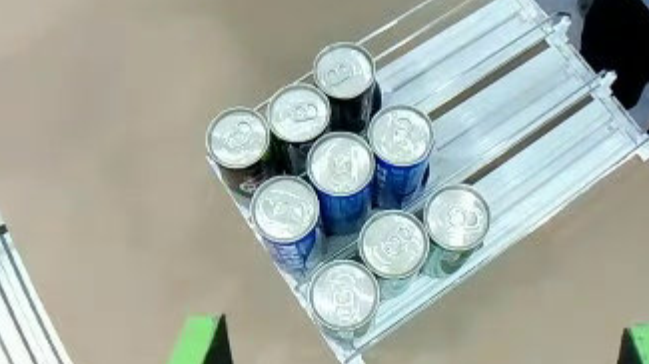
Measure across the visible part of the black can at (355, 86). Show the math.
Actual size ≈ 4.2 cm
Endpoints: (325, 93), (376, 82)
Apparent size = √((376 - 325)² + (93 - 82)²) = 52 px
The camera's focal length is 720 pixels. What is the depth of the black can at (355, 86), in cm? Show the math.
Distance = focal length × actual size / apparent size = 720 × 4.2 / 52 = 58.2 cm
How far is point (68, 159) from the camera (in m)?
0.674
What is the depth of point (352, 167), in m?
0.545
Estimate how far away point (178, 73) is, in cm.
71.3
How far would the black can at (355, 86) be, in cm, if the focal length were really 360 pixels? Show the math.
Distance = focal length × actual size / apparent size = 360 × 4.2 / 52 = 29.1 cm
